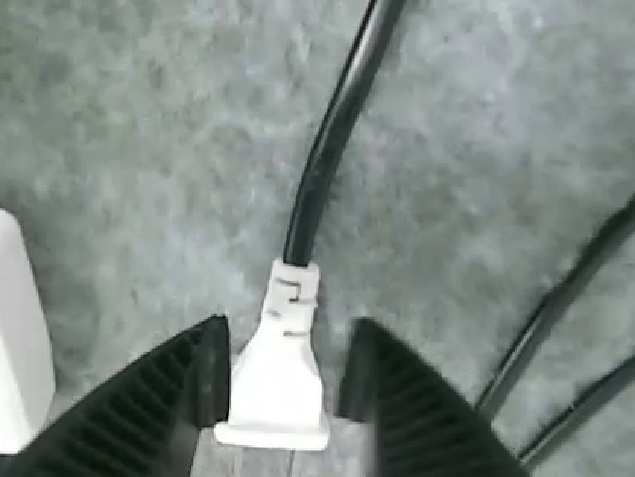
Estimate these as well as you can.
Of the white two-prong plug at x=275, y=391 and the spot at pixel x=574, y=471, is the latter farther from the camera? yep
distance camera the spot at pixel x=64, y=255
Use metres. It's about 0.143 metres away.
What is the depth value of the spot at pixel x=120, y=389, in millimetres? It's about 107 millimetres away.
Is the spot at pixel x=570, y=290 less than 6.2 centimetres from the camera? nope
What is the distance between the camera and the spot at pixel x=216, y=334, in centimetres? I'd say 12.4 centimetres.
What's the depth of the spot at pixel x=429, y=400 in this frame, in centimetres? Around 10.9 centimetres.
